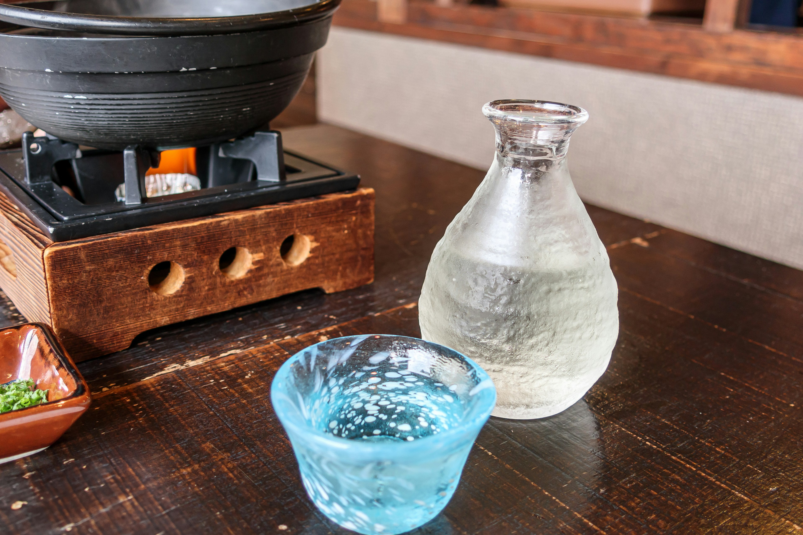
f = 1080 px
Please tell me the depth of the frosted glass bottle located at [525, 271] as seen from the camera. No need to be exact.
~43 cm

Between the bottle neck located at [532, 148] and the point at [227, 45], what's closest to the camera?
the bottle neck located at [532, 148]

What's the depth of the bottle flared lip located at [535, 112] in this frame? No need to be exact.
~45 cm

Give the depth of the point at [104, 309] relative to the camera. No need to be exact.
~52 cm

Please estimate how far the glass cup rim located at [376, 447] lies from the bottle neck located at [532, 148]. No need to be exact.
~14 cm

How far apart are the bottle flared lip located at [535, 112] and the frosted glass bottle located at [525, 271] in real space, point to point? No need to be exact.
~7 cm

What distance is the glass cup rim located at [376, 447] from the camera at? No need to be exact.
~37 cm

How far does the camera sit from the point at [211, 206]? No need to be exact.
~54 cm

